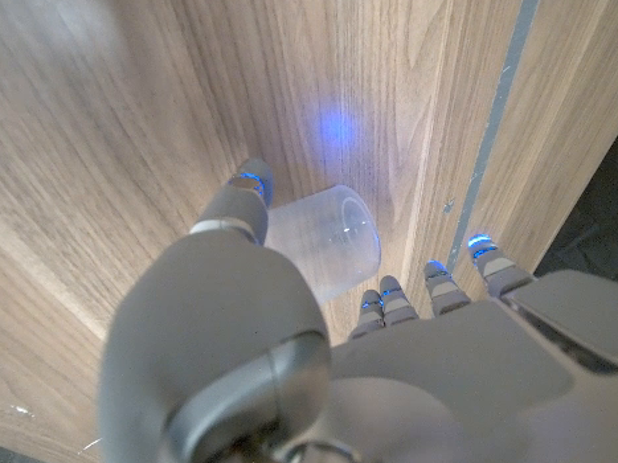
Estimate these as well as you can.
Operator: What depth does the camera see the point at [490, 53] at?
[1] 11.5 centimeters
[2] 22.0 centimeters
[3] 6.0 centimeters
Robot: 2
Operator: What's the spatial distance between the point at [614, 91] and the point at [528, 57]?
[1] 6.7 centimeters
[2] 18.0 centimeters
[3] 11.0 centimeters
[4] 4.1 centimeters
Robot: 2
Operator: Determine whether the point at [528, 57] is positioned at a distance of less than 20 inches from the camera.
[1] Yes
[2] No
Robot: 1
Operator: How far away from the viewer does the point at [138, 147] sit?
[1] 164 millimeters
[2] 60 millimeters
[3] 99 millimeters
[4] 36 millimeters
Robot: 1
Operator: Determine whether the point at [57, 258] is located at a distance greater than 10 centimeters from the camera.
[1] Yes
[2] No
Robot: 1
